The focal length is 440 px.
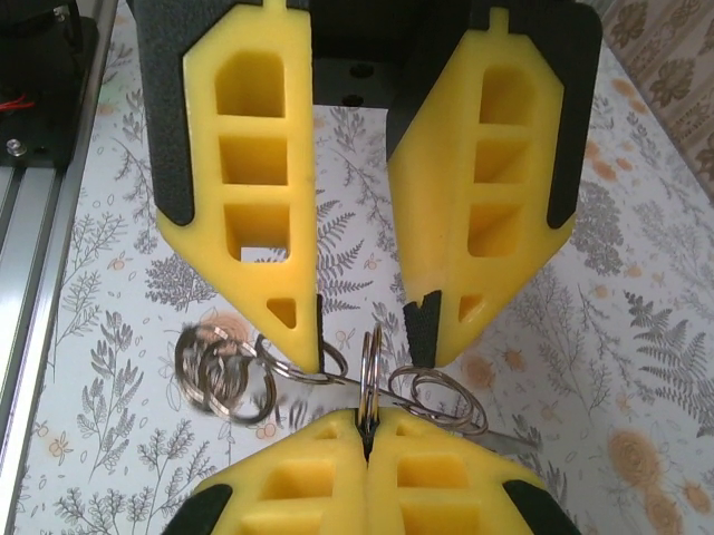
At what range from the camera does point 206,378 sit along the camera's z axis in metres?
0.307

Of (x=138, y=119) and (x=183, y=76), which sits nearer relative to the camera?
(x=183, y=76)

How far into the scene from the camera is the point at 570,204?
0.083 meters

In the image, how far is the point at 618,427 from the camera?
359 millimetres

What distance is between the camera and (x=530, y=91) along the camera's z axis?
0.259ft

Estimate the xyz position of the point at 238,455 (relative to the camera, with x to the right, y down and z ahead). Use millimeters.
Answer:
(-81, 125, 288)

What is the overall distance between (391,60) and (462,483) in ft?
0.325

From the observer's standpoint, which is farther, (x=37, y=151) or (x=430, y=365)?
(x=37, y=151)

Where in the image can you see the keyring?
[372,373]

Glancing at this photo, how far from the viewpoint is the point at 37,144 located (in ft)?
1.181

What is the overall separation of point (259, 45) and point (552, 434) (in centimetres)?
36.4

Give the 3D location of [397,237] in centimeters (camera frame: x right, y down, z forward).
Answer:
(1.0, -0.8, 11.6)

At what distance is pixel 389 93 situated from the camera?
125mm

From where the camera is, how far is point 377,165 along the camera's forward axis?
0.448 m

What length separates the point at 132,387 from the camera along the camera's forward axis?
29.4 centimetres

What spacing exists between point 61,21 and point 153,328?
10.44 inches

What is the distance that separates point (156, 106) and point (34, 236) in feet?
1.127

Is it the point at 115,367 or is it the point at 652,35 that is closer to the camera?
the point at 115,367
